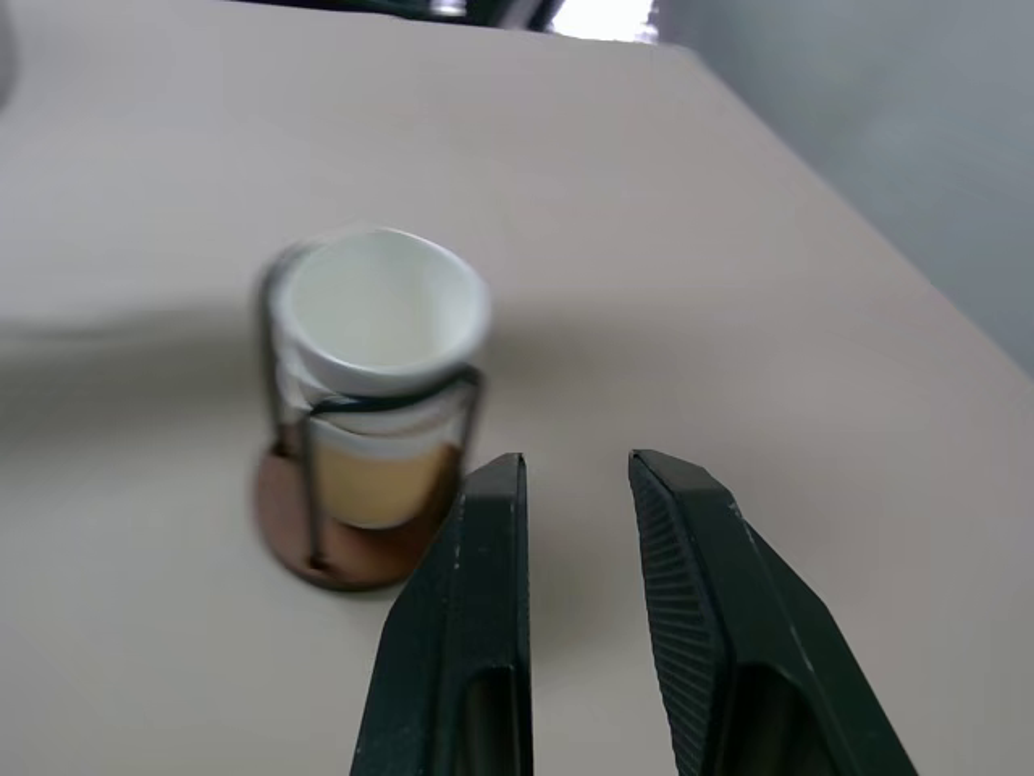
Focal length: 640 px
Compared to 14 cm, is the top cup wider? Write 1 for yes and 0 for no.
0

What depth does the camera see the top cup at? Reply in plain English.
The top cup sits about 21.9 cm away.

